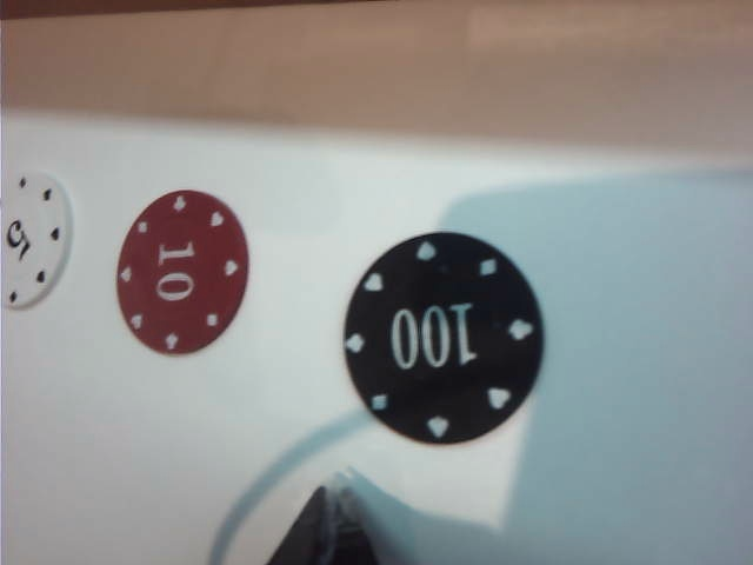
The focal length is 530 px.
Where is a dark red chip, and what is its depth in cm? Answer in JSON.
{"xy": [184, 253], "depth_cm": 12.9}
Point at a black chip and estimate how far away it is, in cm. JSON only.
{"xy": [445, 330], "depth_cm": 10.3}
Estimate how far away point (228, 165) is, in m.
0.128
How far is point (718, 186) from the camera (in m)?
0.087
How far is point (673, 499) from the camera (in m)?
0.086
